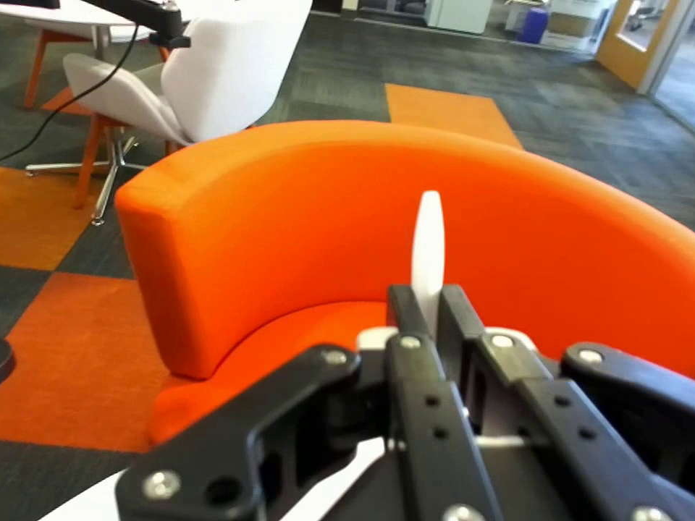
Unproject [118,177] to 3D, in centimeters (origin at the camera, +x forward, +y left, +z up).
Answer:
(227.1, 99.6, 36.1)

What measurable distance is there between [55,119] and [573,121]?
338.5cm

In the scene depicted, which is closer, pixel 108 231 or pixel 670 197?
pixel 108 231

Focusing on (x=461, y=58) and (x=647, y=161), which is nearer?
(x=647, y=161)

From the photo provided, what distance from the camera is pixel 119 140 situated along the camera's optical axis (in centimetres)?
222.1

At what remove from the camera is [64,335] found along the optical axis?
1513 mm

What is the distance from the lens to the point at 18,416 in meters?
1.288

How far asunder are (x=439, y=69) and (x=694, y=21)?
2337mm

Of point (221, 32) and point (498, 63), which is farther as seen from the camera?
point (498, 63)

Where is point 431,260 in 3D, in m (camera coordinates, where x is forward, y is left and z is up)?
(0.166, -0.026, 0.000)

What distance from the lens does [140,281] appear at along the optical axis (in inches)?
31.41

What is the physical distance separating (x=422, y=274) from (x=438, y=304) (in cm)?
1.0

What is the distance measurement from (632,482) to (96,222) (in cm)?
214.4

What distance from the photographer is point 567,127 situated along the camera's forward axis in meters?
3.792

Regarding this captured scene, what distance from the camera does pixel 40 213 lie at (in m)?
1.965

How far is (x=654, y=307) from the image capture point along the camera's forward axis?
32.84 inches

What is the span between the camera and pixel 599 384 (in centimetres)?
11.6

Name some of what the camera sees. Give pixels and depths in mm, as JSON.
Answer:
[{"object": "orange chair", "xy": [308, 231], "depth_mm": 1002}]
